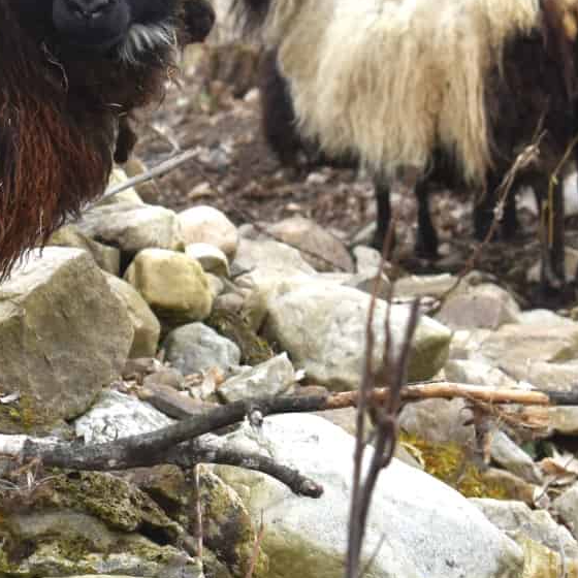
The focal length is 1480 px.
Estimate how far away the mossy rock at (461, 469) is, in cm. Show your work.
Endpoints: (416, 439), (510, 498)
Real span ≈ 38.7 cm
Span in pixels = √((510 - 416)² + (498 - 439)²) = 111 px
Depth = focal length × real span / span in pixels = 1480 × 38.7 / 111 = 516.0 cm
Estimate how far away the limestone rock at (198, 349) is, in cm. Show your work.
Endpoints: (163, 350), (240, 350)
Real span ≈ 29.3 cm
Span in pixels = 240 - 163 = 77 px
Depth = focal length × real span / span in pixels = 1480 × 29.3 / 77 = 563.2 cm
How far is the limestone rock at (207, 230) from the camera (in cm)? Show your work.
Endpoints: (176, 230), (239, 230)
Real span ≈ 30.4 cm
Span in pixels = 239 - 176 = 63 px
Depth = focal length × real span / span in pixels = 1480 × 30.4 / 63 = 714.2 cm
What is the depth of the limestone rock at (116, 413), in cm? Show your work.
Endpoints: (74, 437), (167, 415)
Real span ≈ 30.3 cm
Span in pixels = √((167 - 74)² + (437 - 415)²) = 96 px
Depth = focal length × real span / span in pixels = 1480 × 30.3 / 96 = 467.1 cm
